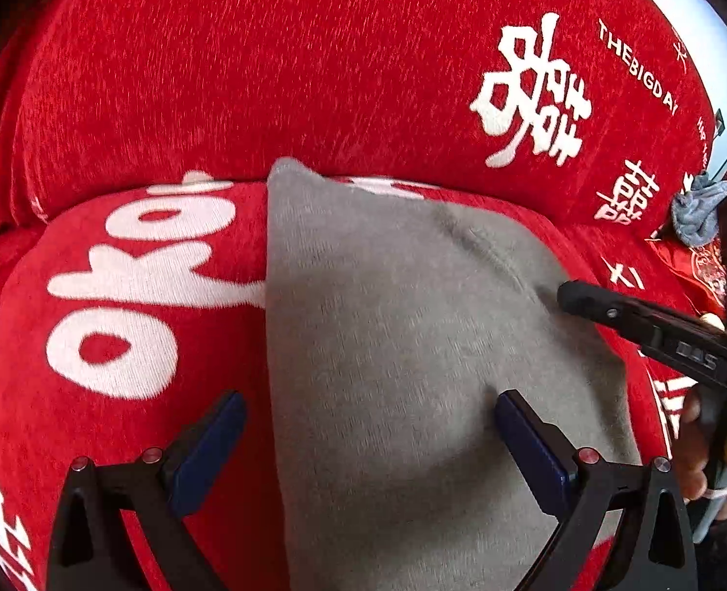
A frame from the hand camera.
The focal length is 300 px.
(1) Tell me: the spot at (352, 274) or the spot at (227, 247), which is nearer the camera?
Solution: spot at (352, 274)
(2) i need the depth for the sofa at (319, 94)
[cm]
Solution: 20.0
(3) What is the depth value of the spot at (283, 176)? [cm]
Solution: 20.2
(4) Next, the distance between the spot at (227, 247) and the sofa at (319, 94). [cm]
Solution: 14.1
(5) Distance from the spot at (352, 274) to the spot at (565, 340)? [cm]
Solution: 12.9
(6) If you measured straight from the spot at (283, 176) to the spot at (554, 501) with a ruler, what would you get? [cm]
Solution: 23.2
(7) Is it more than 18cm from the camera to the spot at (382, 501)? (Y/N)
Solution: N
